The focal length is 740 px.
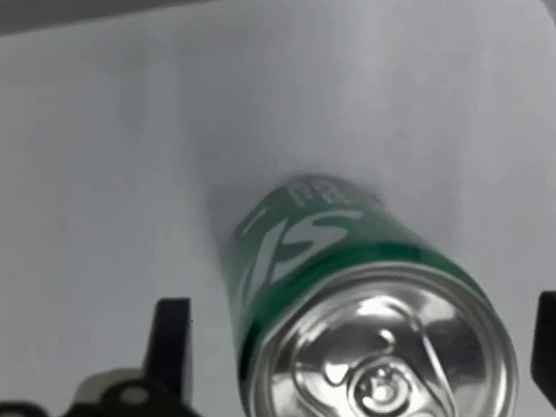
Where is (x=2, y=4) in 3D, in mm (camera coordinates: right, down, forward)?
(-82, -60, 219)

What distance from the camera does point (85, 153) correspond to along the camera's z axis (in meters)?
0.239

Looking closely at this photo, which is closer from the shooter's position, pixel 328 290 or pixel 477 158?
pixel 328 290

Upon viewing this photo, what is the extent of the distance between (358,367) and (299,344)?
0.041 ft

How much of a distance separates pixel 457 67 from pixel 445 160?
3.0 centimetres

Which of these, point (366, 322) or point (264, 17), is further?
point (264, 17)

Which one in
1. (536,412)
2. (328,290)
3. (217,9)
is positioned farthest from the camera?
(536,412)

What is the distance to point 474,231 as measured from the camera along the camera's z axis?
0.254 metres

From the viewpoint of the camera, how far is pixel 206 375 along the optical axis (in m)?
0.256

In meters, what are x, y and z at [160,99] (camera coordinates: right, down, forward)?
(-0.038, -0.035, 0.238)

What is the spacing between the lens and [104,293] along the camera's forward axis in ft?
0.813

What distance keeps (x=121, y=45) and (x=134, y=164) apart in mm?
38

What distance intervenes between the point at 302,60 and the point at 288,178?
38mm

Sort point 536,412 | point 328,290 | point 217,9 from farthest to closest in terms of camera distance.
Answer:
point 536,412 → point 217,9 → point 328,290

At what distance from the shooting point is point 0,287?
244 mm

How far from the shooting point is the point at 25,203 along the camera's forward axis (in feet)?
0.788

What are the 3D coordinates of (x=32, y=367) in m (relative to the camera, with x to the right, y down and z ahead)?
(-0.086, 0.055, 0.250)

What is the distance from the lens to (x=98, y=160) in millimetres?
239

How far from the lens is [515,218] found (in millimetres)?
254

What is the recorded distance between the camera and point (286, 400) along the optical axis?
0.145 meters

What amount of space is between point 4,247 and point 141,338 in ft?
0.182

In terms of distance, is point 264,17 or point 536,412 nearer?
point 264,17
